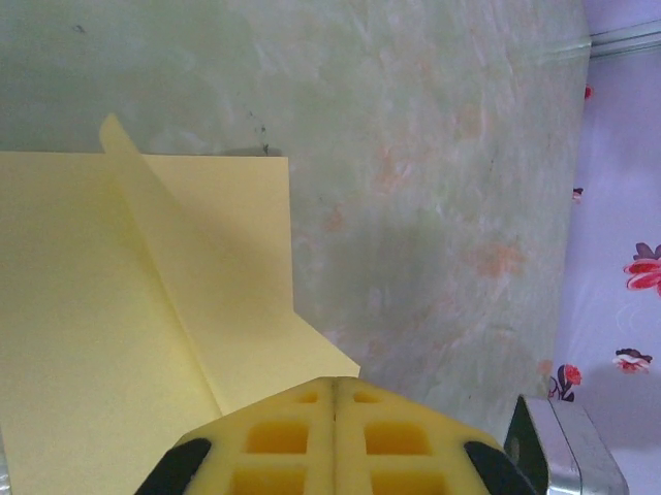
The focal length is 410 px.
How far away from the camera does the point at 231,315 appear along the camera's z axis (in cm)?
14.7

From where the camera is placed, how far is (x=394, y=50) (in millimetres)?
214

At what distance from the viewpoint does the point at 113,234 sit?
0.375 ft

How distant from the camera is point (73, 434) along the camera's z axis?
0.111 m

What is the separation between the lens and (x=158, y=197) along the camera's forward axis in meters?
0.123

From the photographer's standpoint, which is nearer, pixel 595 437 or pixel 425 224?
pixel 595 437

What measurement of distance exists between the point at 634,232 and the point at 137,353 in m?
0.711

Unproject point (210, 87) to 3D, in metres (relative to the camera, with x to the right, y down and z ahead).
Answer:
(-0.040, -0.053, 0.134)

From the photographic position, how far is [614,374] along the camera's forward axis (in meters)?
0.600

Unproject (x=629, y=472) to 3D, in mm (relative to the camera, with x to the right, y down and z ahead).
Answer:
(426, 322, 574)

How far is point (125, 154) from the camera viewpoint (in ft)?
0.377

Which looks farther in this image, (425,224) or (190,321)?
(425,224)

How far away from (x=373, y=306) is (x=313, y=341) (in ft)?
0.159

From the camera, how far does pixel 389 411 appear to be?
7.3 centimetres

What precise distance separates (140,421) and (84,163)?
7.9cm

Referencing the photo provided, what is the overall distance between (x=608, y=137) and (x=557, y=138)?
0.213 m

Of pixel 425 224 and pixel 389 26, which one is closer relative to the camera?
pixel 389 26
